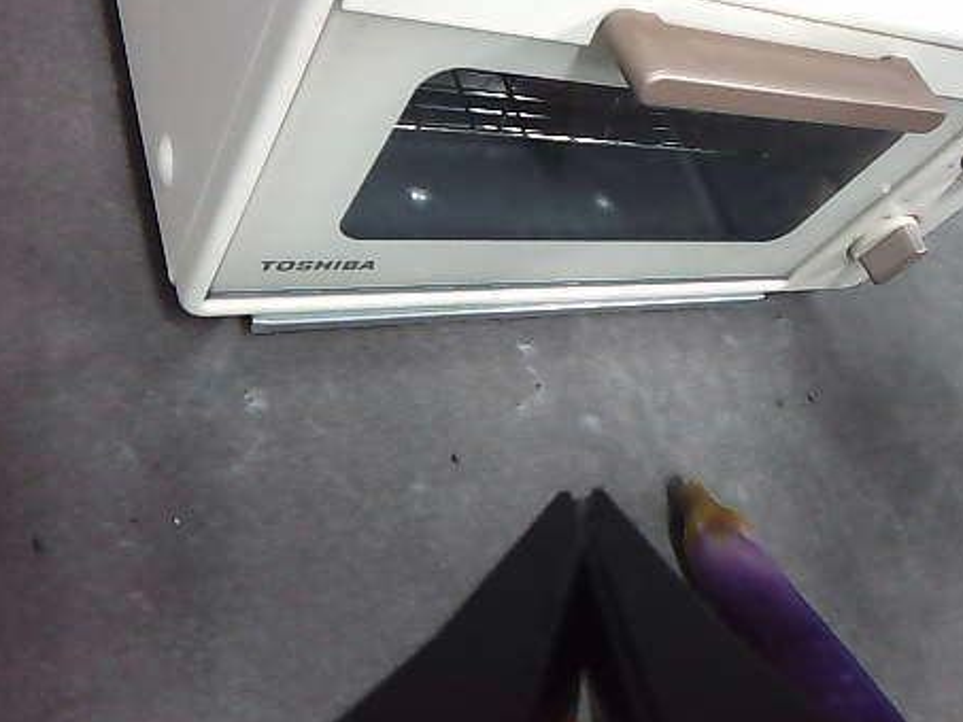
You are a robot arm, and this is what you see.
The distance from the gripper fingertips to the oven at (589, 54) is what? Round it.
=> 7 in.
